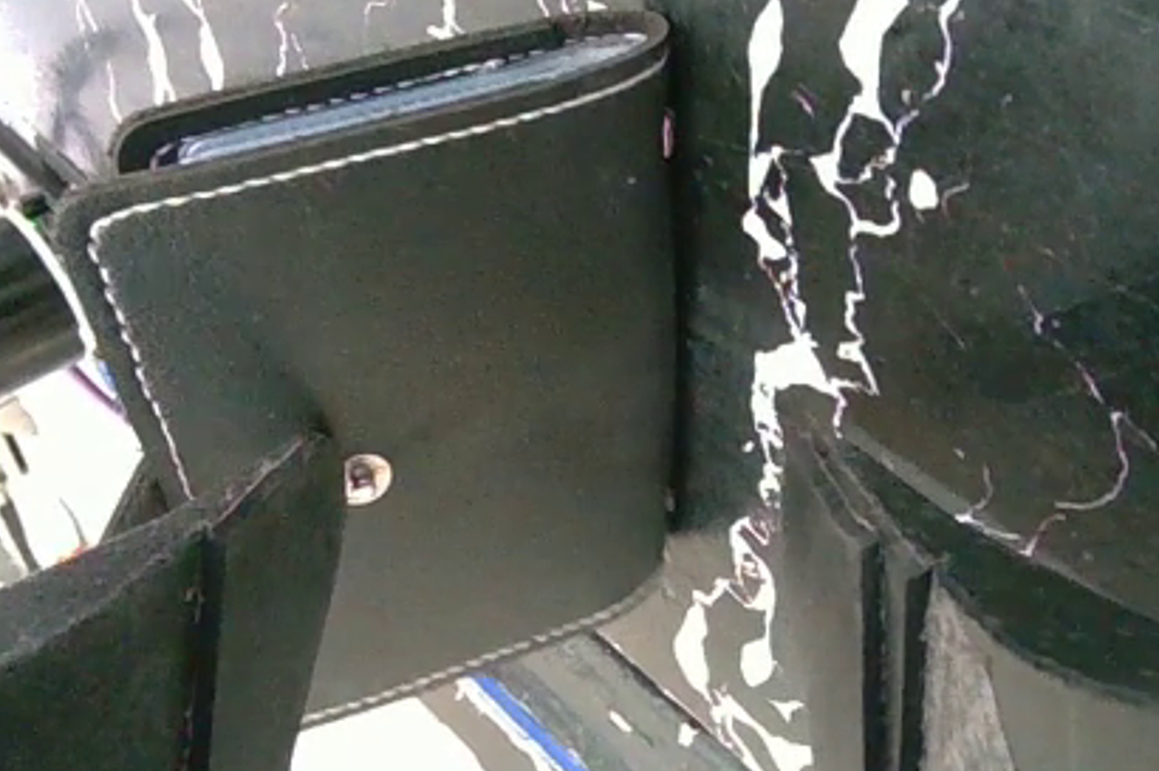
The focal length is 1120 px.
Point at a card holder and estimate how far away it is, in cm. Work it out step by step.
Pixel: (402, 258)
Opposite edges: (141, 436), (670, 311)
Size in the image = sqrt((670 - 141)^2 + (436 - 311)^2) = 544 px
Actual size ≈ 7.5 cm
Depth = focal length * actual size / size in the image = 1120 * 7.5 / 544 = 15.4 cm
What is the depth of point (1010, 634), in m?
0.080
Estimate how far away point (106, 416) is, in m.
0.546
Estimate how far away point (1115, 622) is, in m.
0.082
